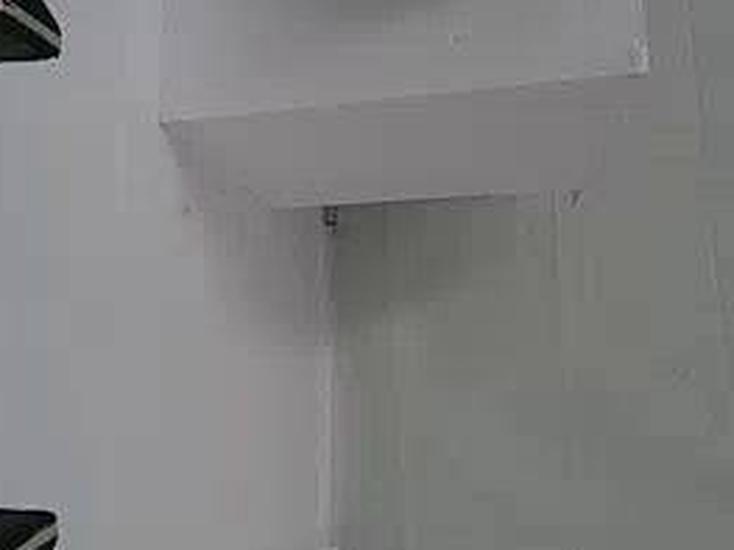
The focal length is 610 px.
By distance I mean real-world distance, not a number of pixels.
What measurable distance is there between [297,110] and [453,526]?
2.325 ft

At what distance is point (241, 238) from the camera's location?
26.83 inches

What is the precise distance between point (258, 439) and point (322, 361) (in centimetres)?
29.2

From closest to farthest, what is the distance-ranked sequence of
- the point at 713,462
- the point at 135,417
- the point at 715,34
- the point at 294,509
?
1. the point at 135,417
2. the point at 294,509
3. the point at 713,462
4. the point at 715,34

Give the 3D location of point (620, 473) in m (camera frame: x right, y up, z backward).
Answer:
(0.379, -0.297, -0.902)

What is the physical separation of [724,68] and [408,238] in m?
0.57

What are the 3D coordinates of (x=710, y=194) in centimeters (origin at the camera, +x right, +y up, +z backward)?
(53.3, 12.5, -94.6)

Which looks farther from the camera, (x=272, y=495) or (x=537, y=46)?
(x=272, y=495)

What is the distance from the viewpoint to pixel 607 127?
53.8 cm

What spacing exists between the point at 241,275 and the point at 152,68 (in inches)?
9.67

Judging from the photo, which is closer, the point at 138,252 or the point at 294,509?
the point at 138,252

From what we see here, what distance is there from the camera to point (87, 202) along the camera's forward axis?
0.42m

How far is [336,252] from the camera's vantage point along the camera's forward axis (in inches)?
40.91

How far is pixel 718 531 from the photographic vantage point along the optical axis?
2.842 feet

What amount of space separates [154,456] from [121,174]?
227 millimetres

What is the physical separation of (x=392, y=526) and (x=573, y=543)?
0.27 meters

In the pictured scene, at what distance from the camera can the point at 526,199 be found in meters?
1.00

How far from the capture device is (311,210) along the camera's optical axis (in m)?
0.96

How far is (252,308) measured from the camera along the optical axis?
0.70 metres

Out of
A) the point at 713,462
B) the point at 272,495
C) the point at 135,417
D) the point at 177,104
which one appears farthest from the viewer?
the point at 713,462

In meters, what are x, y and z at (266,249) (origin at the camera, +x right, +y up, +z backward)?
(-0.127, 0.031, -0.759)

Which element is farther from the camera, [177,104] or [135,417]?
[177,104]

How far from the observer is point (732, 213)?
0.94 m
